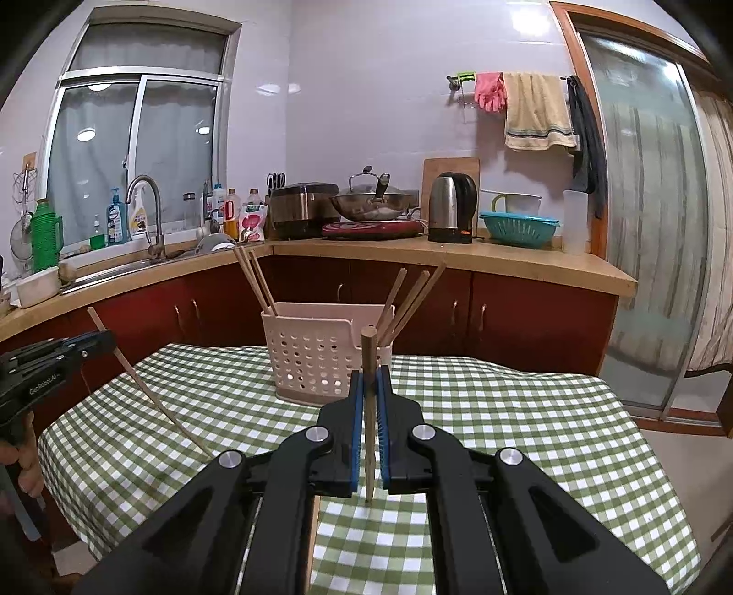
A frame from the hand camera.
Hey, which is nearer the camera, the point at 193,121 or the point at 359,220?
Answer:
point at 359,220
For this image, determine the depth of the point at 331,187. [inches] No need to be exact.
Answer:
46
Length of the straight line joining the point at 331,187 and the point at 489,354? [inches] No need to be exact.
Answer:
37
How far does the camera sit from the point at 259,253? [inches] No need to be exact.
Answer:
38
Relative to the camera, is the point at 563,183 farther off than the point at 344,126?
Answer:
no
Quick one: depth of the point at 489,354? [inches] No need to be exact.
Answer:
27
